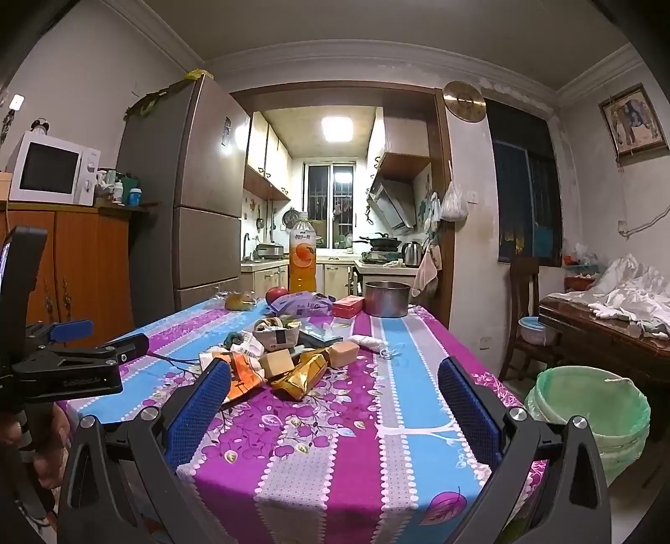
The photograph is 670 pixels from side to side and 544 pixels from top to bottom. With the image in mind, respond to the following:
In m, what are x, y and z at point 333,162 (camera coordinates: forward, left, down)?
(3.656, 0.019, -1.907)

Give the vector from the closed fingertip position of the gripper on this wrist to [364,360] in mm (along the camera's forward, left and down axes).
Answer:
(309, -50, 95)

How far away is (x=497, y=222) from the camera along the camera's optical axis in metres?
1.479

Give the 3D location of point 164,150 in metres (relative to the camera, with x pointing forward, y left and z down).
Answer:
(0.865, 0.780, -0.622)

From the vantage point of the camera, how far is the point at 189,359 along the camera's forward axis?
1.290 ft

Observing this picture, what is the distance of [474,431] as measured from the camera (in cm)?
7.1

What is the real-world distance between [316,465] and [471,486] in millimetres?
145

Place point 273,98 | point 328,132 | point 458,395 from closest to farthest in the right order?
point 458,395 → point 273,98 → point 328,132

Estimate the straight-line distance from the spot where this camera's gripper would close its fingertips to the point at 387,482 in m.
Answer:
0.145

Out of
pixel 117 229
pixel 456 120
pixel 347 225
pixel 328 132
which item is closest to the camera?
pixel 117 229

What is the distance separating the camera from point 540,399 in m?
0.250

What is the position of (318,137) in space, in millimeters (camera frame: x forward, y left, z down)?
(2865, 211, -1879)

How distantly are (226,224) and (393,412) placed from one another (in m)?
1.286

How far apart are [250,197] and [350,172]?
1629 millimetres

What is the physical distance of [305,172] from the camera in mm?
3685

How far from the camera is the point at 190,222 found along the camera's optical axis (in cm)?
97.4

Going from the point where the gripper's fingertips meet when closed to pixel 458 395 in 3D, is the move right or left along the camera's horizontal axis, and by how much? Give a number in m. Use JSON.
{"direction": "right", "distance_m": 0.048}

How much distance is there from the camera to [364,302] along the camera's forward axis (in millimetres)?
789

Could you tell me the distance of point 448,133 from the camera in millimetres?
1410

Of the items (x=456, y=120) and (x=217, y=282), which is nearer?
(x=217, y=282)

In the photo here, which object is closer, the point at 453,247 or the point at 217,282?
the point at 217,282

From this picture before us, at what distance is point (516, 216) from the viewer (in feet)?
4.999

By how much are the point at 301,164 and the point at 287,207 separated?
715mm

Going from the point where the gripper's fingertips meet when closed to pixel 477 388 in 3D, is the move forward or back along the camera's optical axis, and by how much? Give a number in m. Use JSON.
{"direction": "back", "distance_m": 0.048}

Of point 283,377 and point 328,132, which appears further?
point 328,132

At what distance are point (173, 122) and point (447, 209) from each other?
62.60 inches

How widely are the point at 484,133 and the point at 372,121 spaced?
1.381 metres
